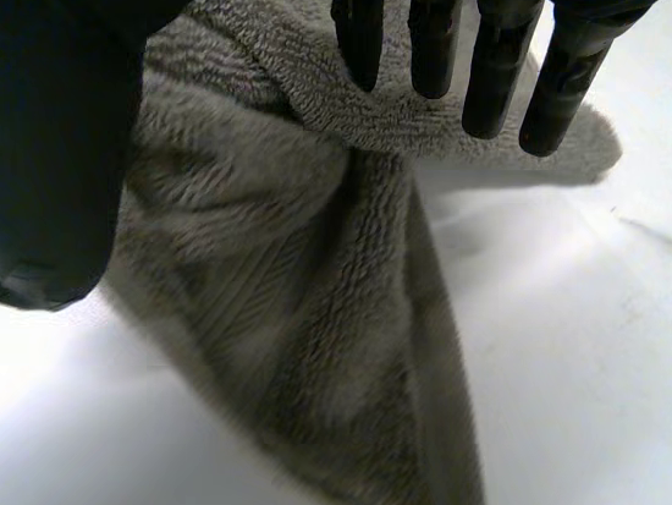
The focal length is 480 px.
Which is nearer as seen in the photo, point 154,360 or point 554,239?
point 154,360

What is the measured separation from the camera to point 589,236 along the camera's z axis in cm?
23.6

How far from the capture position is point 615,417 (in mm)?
182

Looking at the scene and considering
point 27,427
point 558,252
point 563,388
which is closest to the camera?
point 27,427

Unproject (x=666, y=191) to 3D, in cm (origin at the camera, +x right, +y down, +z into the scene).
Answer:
(19.1, -3.5, 27.6)

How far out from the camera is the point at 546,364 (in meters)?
0.187

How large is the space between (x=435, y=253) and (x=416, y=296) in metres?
0.026

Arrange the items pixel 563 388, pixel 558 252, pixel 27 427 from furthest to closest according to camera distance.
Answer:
pixel 558 252 > pixel 563 388 > pixel 27 427

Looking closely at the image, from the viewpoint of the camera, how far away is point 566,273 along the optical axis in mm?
217

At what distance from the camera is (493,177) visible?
239 mm

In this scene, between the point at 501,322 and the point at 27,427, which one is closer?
the point at 27,427

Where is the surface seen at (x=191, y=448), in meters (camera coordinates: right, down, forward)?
(-0.046, 0.062, 0.150)

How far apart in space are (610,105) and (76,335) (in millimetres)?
328

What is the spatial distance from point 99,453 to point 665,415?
0.209m

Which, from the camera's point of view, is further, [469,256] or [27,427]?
[469,256]

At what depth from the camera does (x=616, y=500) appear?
0.164m

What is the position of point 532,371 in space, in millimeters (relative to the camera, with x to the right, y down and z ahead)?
(76, 46, 184)

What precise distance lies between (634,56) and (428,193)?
0.259m

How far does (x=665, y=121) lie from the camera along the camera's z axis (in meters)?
0.320

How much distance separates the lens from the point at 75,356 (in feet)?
0.527

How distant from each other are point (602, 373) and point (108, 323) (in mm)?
191

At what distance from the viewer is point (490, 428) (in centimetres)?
16.8

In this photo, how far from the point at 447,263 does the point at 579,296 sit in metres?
0.064
